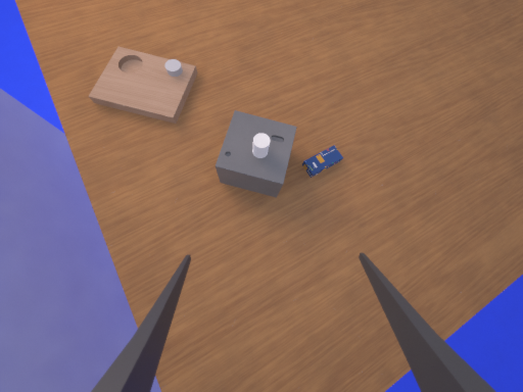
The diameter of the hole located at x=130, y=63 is 47 mm.
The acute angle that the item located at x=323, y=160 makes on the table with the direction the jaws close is 30 deg.
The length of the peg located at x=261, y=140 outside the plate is 32 mm.
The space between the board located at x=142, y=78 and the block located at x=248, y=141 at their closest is 120 mm.
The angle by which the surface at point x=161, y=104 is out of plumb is 90 deg.
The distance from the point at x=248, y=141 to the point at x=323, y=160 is 152 mm.
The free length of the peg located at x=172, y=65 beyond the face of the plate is 13 mm.
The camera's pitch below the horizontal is 73 deg.
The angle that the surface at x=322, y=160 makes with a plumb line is 89 deg.
